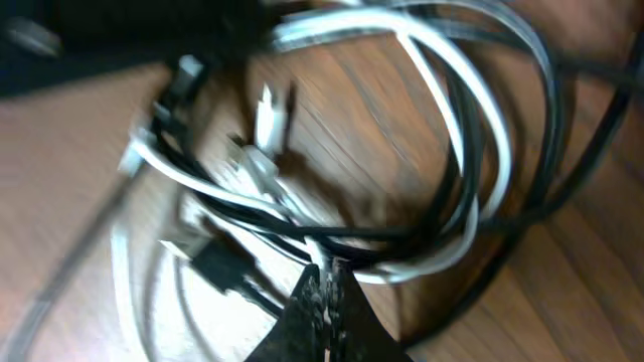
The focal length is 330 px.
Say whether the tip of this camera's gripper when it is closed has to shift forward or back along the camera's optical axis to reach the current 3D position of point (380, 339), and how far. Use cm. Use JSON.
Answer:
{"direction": "back", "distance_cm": 3.4}

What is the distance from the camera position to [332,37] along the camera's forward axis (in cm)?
11.7

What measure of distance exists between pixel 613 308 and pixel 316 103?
0.120m

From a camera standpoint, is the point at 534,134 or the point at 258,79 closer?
the point at 534,134

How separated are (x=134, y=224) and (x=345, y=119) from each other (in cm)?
10.9

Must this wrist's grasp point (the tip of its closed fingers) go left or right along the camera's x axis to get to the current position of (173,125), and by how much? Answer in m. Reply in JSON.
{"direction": "left", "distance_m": 0.053}

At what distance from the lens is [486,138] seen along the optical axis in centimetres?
10.9

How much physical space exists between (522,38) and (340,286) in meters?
0.095

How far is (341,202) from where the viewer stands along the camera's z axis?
0.406ft

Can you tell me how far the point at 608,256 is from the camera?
103mm

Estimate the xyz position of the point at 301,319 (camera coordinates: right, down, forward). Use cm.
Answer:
(-0.4, 2.9, 6.8)

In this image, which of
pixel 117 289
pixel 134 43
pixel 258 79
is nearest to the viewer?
pixel 134 43

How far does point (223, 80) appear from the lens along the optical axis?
13.1cm

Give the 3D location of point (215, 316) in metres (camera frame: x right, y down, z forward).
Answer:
(-0.046, 0.061, 0.144)

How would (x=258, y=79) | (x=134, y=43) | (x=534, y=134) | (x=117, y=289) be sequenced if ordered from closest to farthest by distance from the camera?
(x=134, y=43) < (x=534, y=134) < (x=258, y=79) < (x=117, y=289)

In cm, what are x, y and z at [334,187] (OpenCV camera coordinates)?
(0.6, 0.3, 12.4)

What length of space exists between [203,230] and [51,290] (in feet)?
0.329

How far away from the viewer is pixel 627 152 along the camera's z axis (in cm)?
9.9

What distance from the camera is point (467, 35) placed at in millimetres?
107

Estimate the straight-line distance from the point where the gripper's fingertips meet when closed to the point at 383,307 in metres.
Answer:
0.040

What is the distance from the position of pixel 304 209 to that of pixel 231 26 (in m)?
0.069

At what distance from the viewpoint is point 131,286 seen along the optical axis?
0.155 m

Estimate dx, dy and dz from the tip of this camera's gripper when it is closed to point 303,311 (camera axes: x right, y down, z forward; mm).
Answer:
(-3, -6, -23)

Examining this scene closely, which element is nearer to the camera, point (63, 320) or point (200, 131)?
point (200, 131)

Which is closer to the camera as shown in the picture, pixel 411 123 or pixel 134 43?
pixel 134 43

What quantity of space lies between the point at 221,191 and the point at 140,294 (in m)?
0.078

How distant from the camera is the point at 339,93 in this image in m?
0.120
